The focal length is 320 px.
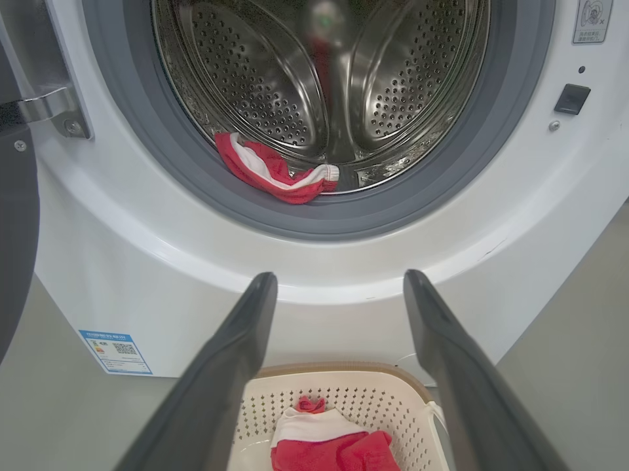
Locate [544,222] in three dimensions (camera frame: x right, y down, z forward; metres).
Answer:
(0.223, -0.013, 0.291)

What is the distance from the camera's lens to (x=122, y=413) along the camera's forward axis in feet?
1.62

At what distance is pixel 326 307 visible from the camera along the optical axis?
15.32 inches

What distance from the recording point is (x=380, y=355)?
18.01 inches

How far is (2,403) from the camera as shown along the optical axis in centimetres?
49.0

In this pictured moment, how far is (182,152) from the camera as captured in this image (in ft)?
0.95

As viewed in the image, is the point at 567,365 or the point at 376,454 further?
the point at 567,365

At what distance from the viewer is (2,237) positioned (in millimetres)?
237

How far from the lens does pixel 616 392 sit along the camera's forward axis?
52.0 cm

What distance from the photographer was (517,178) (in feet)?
0.93

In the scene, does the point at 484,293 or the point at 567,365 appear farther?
the point at 567,365

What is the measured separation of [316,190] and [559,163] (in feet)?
0.79

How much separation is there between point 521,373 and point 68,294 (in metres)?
0.71

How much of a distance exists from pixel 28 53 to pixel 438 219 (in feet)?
1.19

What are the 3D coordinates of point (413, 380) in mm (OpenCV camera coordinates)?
(123, 179, 389)

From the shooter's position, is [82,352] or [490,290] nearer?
[490,290]

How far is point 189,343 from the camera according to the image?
1.512 feet

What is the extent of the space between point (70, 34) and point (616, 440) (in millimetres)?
848

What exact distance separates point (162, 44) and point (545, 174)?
36.6cm

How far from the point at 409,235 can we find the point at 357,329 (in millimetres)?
153

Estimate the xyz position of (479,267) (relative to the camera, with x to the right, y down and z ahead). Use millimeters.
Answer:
(178, 35, 333)
